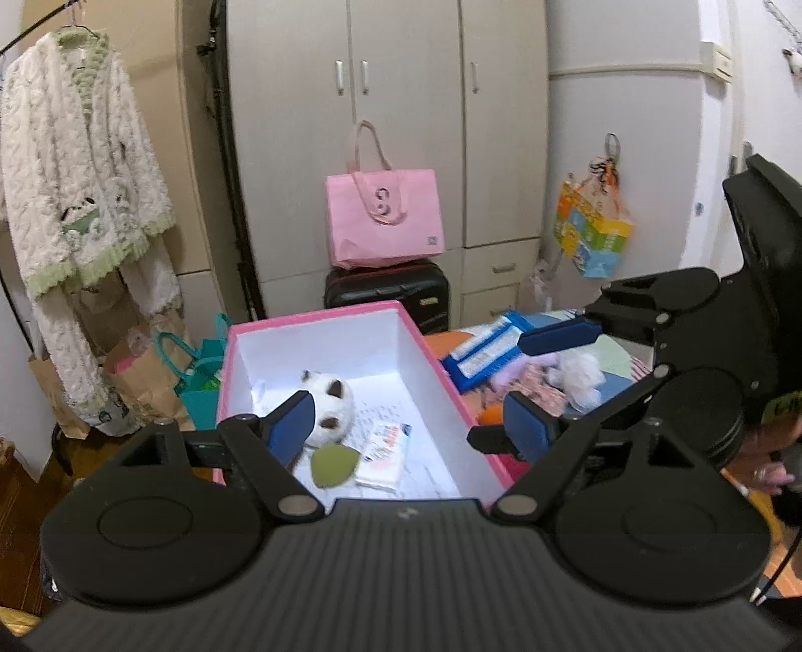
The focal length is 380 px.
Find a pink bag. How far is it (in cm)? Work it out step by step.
Pixel: (385, 220)
Opposite edges: (327, 196), (436, 190)
Size in pixels = sqrt((436 - 327)^2 + (196 - 190)^2) = 109 px
Actual size ≈ 31.7 cm
Distance from the camera = focal length * actual size / size in pixels = 380 * 31.7 / 109 = 110.5 cm
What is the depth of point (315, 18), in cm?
80.1
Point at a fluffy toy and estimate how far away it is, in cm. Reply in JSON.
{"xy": [332, 394], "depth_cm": 37.1}
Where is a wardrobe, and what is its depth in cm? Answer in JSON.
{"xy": [449, 80], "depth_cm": 100.9}
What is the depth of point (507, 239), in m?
1.356
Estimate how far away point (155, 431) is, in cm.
8.6
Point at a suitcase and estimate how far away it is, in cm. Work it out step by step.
Pixel: (419, 284)
Opposite edges: (324, 297), (449, 297)
Size in pixels = 449 - 324 = 125 px
Actual size ≈ 35.9 cm
Distance from the camera = focal length * actual size / size in pixels = 380 * 35.9 / 125 = 109.1 cm
